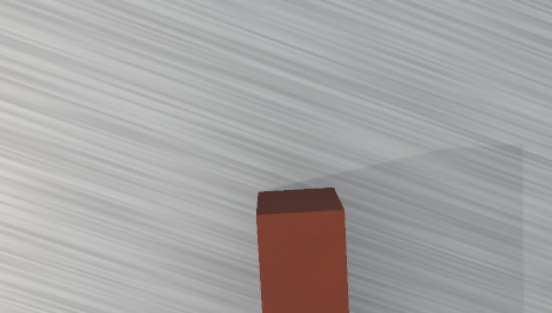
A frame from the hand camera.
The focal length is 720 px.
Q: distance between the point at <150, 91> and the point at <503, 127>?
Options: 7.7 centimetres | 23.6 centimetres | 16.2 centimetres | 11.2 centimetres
11.2 centimetres
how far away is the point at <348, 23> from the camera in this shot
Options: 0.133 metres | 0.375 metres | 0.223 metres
0.223 metres
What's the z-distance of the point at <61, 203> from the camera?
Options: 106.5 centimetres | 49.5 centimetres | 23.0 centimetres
23.0 centimetres
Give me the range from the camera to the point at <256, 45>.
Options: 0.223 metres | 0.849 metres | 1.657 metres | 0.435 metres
0.223 metres
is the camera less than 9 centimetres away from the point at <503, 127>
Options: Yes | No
No
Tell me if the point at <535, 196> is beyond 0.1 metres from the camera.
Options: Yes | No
Yes
